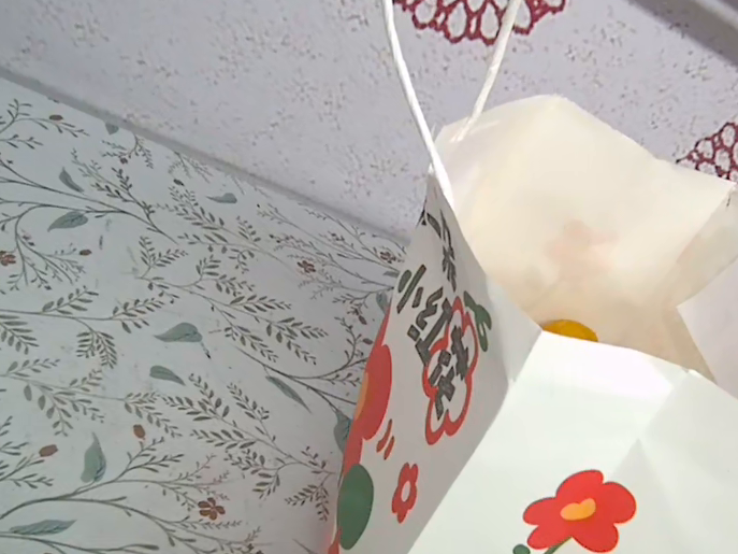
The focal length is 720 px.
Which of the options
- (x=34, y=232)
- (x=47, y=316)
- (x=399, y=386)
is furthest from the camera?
(x=34, y=232)

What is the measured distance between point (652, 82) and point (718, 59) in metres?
0.059

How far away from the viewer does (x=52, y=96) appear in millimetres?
707

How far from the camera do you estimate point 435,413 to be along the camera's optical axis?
0.846 feet

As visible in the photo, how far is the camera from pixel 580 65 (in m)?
0.663

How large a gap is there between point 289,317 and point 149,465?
0.172m

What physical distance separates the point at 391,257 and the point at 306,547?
12.47 inches

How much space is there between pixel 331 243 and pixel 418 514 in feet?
1.450

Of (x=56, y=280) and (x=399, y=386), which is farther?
(x=56, y=280)

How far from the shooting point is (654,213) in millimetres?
363

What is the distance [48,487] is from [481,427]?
0.284 m

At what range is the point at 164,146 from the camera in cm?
67.5

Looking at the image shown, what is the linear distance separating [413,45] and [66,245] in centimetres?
32.3

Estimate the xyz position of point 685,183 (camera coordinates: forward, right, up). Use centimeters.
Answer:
(35.2, 15.8, 4.2)

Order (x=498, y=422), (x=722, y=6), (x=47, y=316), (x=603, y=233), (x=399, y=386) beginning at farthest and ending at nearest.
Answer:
1. (x=722, y=6)
2. (x=47, y=316)
3. (x=603, y=233)
4. (x=399, y=386)
5. (x=498, y=422)

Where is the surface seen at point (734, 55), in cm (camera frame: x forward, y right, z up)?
(64.6, 33.1, 18.4)

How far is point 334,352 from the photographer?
56.8 cm

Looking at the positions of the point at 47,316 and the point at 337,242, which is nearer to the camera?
the point at 47,316

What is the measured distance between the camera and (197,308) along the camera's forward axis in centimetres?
54.7

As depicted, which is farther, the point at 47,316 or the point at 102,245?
the point at 102,245

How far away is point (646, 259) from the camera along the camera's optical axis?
15.01 inches

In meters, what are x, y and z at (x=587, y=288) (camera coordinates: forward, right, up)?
(0.402, 0.124, -0.008)

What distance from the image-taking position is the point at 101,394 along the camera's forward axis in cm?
46.1
